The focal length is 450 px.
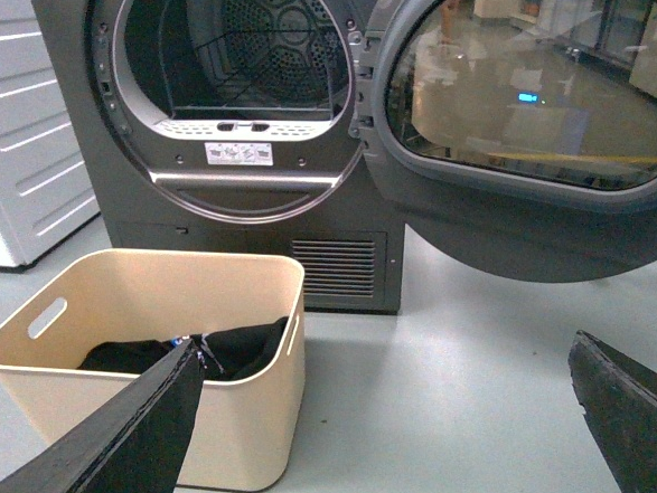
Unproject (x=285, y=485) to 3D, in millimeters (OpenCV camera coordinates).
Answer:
(-58, 327, 605)

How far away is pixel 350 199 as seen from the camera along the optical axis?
778mm

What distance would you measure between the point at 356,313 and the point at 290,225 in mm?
253

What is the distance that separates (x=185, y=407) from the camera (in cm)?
9.0

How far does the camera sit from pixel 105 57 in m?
0.735

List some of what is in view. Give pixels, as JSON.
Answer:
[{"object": "hamper", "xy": [243, 433]}]

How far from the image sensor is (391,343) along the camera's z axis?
857 mm

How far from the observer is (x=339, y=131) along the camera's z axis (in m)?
0.731

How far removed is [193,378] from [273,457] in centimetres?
54.1

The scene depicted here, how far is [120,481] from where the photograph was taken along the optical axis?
70 millimetres

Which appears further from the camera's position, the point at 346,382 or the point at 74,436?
the point at 346,382

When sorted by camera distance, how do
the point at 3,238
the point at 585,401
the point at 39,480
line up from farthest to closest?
the point at 3,238, the point at 585,401, the point at 39,480

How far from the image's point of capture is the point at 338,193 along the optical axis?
0.777 m

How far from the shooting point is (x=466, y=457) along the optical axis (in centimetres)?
63.7

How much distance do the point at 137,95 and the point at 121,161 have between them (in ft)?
0.395

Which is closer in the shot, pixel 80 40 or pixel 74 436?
pixel 74 436

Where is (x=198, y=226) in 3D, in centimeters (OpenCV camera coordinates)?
(-24.4, -3.8, 84.5)

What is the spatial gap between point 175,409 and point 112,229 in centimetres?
87.9
